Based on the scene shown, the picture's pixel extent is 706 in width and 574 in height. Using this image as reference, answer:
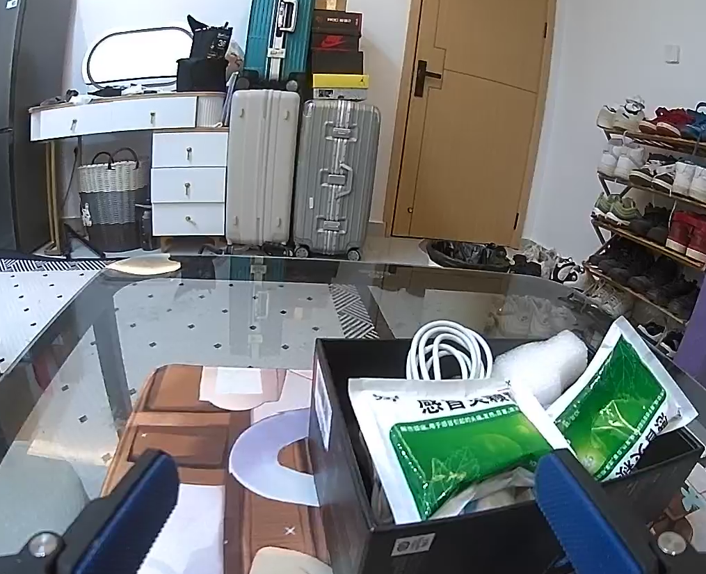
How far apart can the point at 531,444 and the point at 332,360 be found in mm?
111

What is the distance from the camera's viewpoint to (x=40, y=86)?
1565mm

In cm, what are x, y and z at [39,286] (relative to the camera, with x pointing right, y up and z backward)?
(-130.3, 3.7, -143.6)

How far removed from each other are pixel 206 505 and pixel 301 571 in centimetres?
6.1

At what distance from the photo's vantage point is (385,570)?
120 millimetres

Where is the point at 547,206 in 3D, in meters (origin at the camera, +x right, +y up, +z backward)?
(1.205, 0.523, -2.441)

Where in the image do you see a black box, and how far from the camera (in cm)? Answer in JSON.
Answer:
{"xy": [451, 553], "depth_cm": 12.4}

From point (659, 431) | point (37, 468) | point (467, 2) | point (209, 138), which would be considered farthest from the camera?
point (467, 2)

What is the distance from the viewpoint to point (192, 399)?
269mm

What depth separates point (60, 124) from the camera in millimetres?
1525

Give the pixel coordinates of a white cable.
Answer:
(447, 352)

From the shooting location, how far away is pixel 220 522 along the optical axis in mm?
179

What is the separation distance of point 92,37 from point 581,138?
2.775 meters

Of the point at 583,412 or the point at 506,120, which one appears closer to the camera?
the point at 583,412

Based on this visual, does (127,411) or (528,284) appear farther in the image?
(528,284)

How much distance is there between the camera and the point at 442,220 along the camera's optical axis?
258.9 cm

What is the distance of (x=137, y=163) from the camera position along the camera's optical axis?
174.9cm

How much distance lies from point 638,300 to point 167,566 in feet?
6.489

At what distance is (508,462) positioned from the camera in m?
0.137
